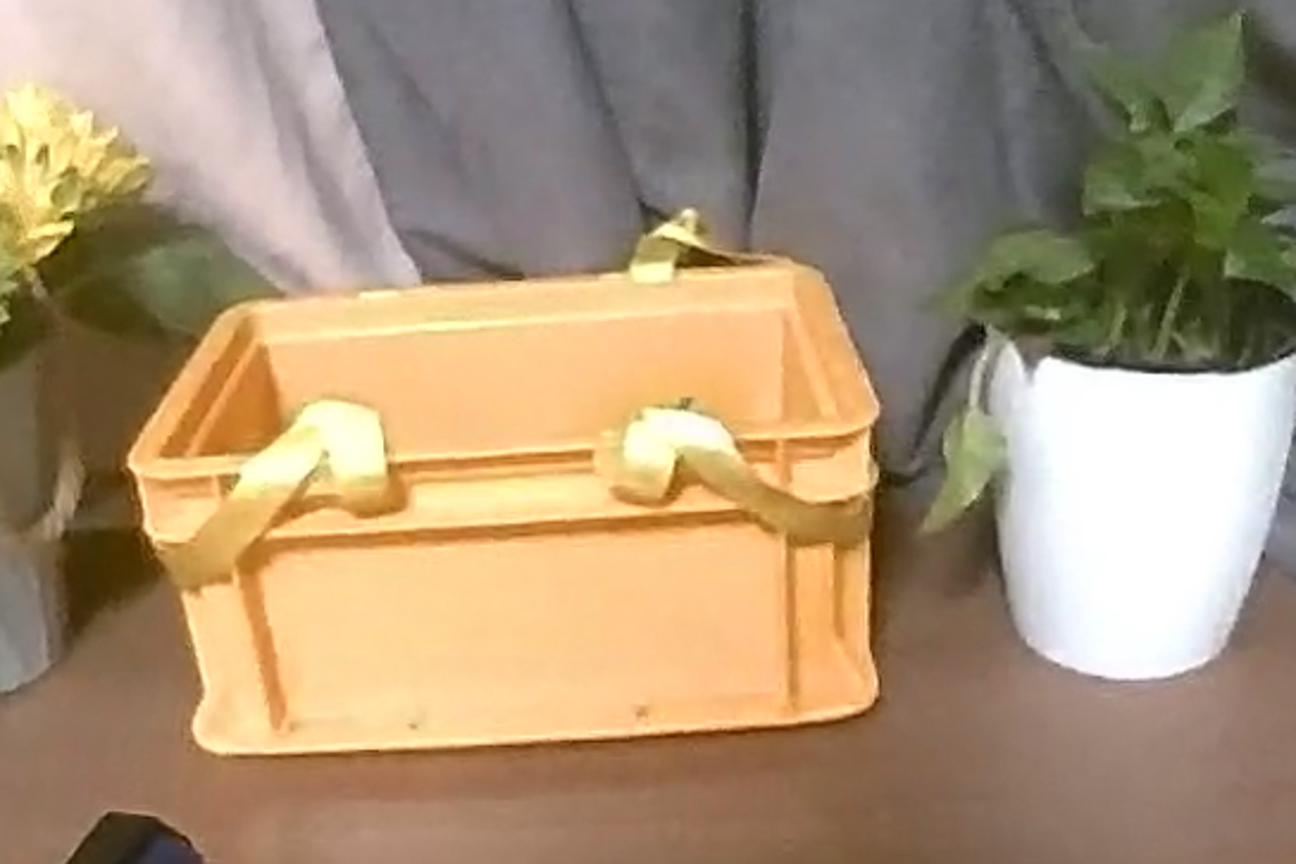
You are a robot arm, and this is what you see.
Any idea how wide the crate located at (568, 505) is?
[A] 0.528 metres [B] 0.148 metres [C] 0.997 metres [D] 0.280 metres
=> [D]
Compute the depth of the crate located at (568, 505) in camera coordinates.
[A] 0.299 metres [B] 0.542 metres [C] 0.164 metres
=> [B]
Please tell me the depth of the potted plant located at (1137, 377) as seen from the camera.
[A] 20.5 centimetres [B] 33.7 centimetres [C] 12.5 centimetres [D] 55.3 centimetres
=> [D]
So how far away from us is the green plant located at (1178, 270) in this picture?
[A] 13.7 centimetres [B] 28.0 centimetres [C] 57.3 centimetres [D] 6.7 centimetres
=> [C]
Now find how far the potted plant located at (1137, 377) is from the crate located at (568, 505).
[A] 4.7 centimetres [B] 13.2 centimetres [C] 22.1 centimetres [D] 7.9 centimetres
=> [C]
